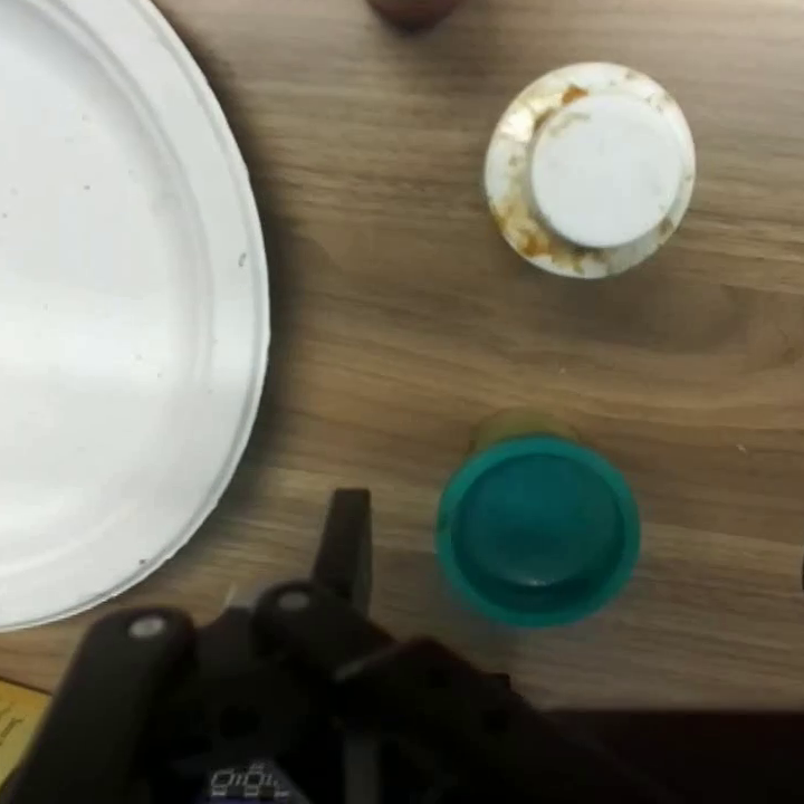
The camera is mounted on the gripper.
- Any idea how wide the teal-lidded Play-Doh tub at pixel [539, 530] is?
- 0.050 meters.
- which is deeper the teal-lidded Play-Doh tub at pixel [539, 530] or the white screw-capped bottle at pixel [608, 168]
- The teal-lidded Play-Doh tub.
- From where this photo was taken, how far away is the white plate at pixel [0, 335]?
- 0.251 meters.
